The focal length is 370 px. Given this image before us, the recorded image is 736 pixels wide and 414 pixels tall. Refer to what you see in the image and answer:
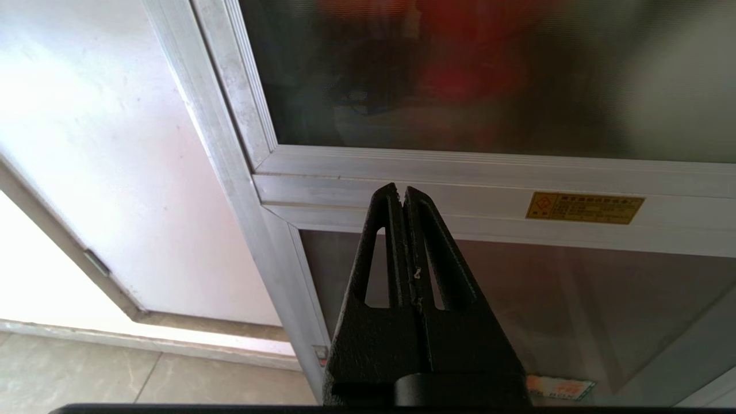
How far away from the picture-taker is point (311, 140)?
31.6 centimetres

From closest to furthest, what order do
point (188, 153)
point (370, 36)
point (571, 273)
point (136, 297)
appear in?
point (370, 36) → point (571, 273) → point (188, 153) → point (136, 297)

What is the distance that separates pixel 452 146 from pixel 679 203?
19.2 centimetres

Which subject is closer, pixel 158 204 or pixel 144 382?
pixel 158 204

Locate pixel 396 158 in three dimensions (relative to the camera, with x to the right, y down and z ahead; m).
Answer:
(0.022, -0.041, 0.316)

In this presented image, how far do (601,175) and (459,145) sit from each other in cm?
11.6

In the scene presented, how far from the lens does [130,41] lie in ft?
1.69

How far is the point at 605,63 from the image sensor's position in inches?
9.62

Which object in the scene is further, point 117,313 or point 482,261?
point 117,313

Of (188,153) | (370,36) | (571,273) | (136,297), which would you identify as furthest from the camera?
(136,297)

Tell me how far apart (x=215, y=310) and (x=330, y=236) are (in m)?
0.81

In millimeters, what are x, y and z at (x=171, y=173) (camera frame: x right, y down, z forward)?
(-367, -63, 686)

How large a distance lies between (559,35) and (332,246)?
0.915ft

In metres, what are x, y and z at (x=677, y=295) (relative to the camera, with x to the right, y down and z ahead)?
(0.320, 0.092, 0.385)

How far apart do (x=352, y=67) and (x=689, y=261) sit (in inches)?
14.00

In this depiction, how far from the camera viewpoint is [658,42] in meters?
0.23

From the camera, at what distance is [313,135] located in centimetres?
31.2

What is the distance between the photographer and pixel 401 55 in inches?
10.08

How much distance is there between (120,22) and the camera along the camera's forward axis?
0.50 meters

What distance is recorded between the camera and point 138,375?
1174 mm

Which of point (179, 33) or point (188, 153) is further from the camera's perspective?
point (188, 153)

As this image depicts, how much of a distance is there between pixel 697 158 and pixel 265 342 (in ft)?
3.46

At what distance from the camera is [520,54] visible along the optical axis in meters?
0.25
